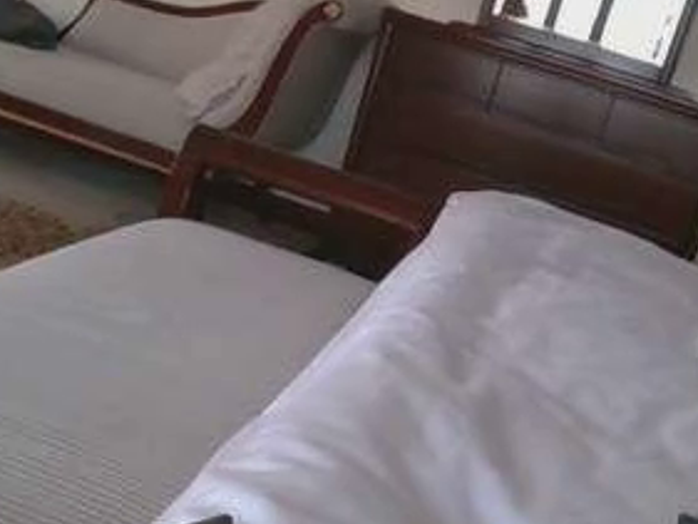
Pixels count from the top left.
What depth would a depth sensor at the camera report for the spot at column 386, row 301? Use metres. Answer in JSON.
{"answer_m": 1.03}
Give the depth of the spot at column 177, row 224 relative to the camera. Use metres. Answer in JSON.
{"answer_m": 1.62}
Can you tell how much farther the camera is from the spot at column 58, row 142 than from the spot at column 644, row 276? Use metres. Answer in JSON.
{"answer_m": 2.38}
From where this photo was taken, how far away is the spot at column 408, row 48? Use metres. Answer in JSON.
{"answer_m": 3.09}
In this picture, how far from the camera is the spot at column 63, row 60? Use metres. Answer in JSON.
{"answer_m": 3.29}
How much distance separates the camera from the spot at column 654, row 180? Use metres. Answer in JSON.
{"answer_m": 2.97}
